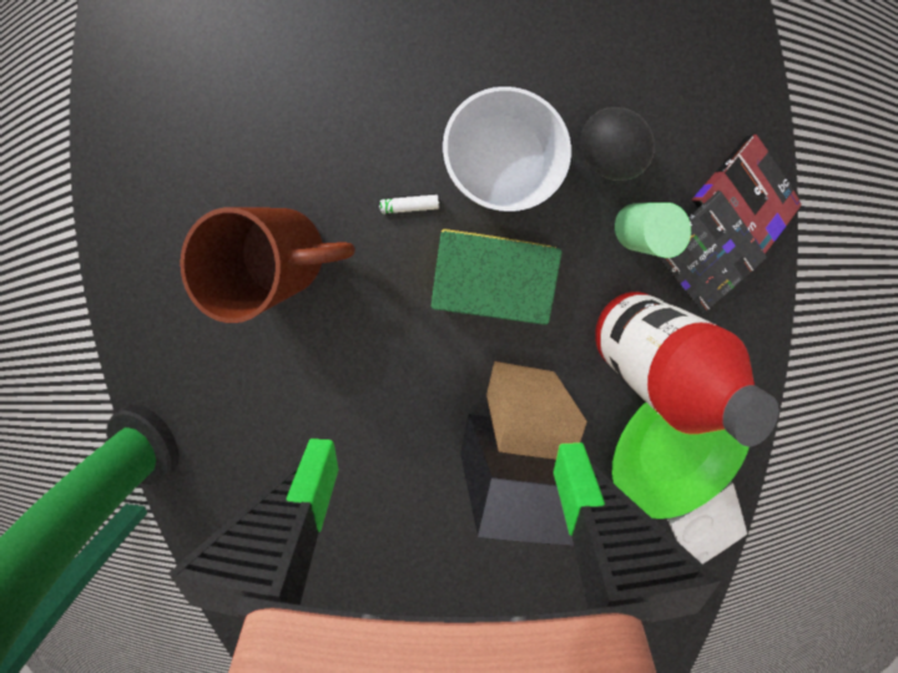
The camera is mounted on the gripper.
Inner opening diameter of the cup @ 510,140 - 3.1 in
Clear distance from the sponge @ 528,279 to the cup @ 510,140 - 0.8 in
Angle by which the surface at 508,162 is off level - 0 degrees
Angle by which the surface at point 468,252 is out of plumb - 90 degrees
